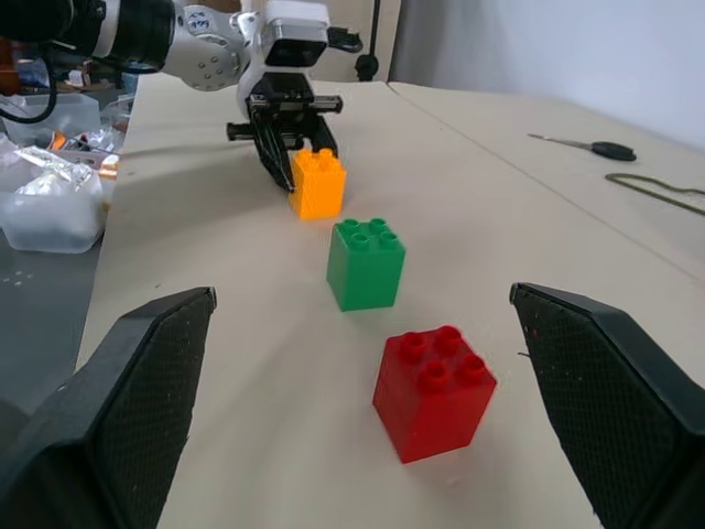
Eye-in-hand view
[request] I want to know how far the spot at (118, 328) is from the camera. [inches]
[reply] Approximately 2.9 inches
[request] Could you estimate how far the spot at (543, 198) is from the camera? [inches]
[reply] Approximately 15.8 inches
[request] Compute the depth of the spot at (283, 442) in camera coordinates. [inches]
[reply] Approximately 6.3 inches
[request] Can you tell me whether the spot at (479, 443) or the spot at (584, 445) is closer to the camera?
[reply] The spot at (584, 445)
[request] Estimate how far from the lens the spot at (245, 407) is. [inches]
[reply] Approximately 6.8 inches
